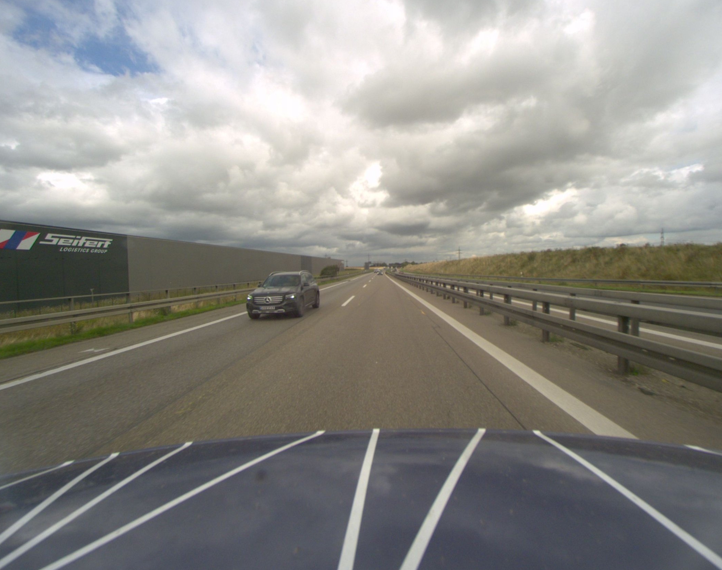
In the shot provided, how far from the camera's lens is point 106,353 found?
25.2 feet

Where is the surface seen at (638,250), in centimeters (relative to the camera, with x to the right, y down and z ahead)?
(3477, -435, 3701)

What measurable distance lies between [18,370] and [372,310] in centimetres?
988

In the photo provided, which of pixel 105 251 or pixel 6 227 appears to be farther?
pixel 105 251

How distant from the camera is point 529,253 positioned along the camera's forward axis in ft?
205

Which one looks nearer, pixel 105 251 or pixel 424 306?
pixel 424 306

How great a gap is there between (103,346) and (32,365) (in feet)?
5.41

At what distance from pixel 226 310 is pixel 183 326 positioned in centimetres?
462

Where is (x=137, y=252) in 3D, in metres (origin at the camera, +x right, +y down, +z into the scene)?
(-55.43, -8.12, 81.26)

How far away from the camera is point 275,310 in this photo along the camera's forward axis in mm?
10643

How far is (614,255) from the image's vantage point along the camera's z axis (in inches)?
1561

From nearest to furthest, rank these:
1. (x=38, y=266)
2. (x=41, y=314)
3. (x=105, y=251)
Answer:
(x=41, y=314), (x=38, y=266), (x=105, y=251)

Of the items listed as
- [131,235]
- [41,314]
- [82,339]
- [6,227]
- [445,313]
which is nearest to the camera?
[82,339]

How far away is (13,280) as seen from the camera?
183 feet

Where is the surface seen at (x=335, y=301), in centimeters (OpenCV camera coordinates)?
(-138, 92, 1819)

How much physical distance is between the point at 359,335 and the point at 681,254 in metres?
41.3

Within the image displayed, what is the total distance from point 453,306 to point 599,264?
38408 millimetres

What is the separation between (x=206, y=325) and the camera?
11303 mm

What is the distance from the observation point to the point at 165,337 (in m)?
9.36

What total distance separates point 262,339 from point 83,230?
3210 inches

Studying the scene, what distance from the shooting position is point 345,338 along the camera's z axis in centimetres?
796

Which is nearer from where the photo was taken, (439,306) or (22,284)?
(439,306)

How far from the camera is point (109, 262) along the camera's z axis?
73442 mm
